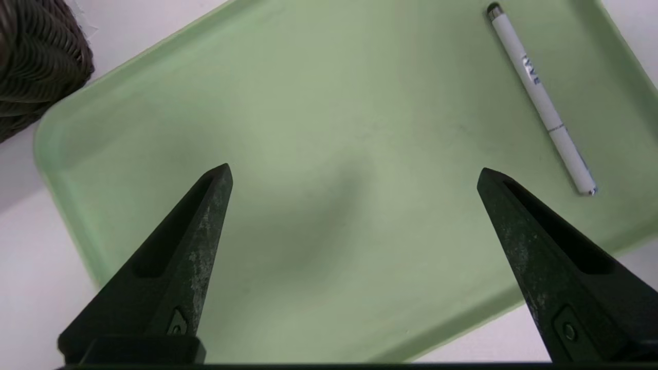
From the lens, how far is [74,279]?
0.799 ft

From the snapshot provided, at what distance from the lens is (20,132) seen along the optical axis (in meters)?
0.252

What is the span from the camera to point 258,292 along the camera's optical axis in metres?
0.230

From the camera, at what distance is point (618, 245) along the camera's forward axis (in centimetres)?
21.1

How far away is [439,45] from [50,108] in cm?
28.1

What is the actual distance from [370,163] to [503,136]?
0.090 meters

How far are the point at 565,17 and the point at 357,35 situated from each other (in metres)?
0.140

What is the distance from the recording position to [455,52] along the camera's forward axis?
0.225 meters

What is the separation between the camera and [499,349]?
8.48 inches

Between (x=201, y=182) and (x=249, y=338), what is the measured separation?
0.531ft

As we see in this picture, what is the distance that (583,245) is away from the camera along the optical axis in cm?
8.3

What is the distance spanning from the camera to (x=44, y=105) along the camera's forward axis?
234 millimetres

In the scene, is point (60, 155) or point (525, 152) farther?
point (60, 155)

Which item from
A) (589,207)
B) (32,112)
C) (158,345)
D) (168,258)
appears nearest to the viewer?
(158,345)

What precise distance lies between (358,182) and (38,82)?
0.212 meters

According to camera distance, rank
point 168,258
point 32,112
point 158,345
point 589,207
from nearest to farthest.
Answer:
point 158,345 → point 168,258 → point 589,207 → point 32,112

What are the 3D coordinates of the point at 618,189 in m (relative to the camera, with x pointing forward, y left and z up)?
(0.213, -0.188, -0.002)

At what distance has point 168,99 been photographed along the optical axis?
24.0 centimetres

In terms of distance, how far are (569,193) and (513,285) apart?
0.230ft

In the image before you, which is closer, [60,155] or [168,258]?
[168,258]

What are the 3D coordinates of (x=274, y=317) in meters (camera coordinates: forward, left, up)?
(0.228, 0.037, -0.090)

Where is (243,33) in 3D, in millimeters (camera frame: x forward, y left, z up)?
(237, 61, 110)

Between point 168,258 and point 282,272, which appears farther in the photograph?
point 282,272
